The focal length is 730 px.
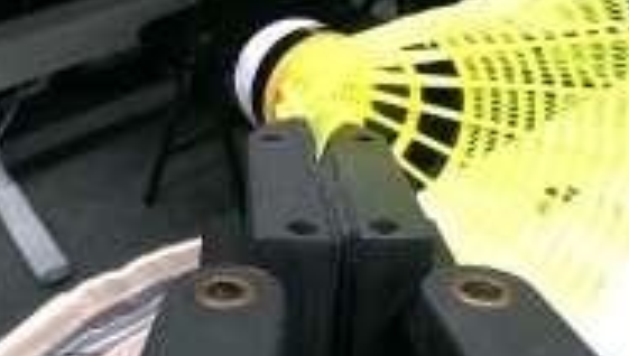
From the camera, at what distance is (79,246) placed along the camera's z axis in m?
1.503

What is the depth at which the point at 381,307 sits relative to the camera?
0.086 metres

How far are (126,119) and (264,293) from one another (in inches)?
75.89

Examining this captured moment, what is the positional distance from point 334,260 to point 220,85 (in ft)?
3.660

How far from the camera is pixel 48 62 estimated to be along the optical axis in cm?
160.4

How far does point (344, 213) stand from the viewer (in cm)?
9.4

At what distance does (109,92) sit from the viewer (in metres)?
2.046

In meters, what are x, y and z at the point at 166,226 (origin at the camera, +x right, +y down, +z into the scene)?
(-0.321, 0.105, 1.550)

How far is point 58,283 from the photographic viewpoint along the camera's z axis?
1.418 metres

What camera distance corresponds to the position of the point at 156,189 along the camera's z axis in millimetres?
1556

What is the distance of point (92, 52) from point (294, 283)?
5.549 ft

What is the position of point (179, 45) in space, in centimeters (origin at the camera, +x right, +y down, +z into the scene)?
(-24.2, -23.7, 128.7)

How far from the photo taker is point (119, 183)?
5.538 feet

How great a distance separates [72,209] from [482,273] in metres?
1.633

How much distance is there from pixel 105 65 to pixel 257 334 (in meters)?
2.189

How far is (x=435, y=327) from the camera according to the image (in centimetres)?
7.5

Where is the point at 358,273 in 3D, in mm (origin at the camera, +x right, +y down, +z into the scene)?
(5, 11, 85)
